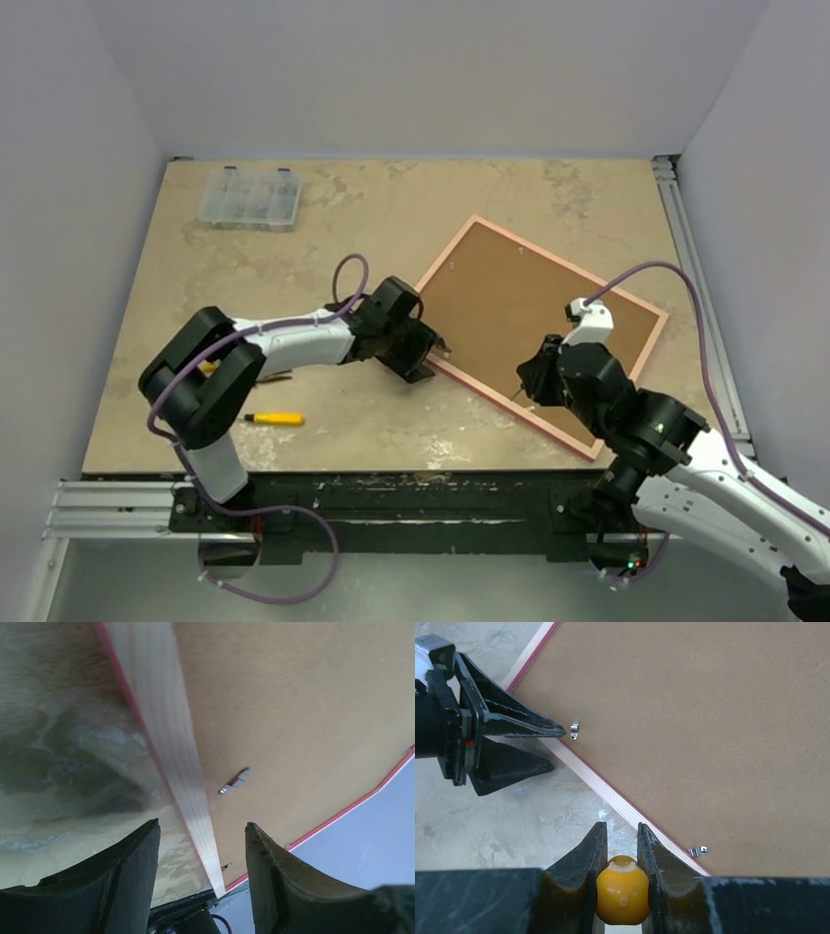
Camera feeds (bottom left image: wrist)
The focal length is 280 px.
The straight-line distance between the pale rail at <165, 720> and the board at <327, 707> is 102 millimeters.
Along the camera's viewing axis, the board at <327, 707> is 150 millimeters out.
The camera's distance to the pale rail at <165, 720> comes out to 90 millimeters.
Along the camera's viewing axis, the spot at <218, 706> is 107 millimeters out.
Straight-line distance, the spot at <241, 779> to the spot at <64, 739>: 100 millimeters.
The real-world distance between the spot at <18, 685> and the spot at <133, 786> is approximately 67 millimeters.
